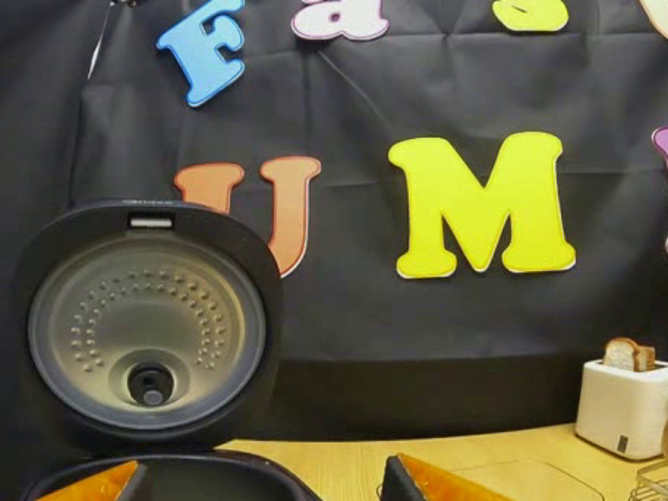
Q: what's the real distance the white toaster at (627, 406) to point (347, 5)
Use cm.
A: 101.4
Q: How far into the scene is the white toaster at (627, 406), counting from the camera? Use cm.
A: 56.6
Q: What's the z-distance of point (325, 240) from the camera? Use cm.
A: 84.5
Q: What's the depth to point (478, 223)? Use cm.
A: 77.7
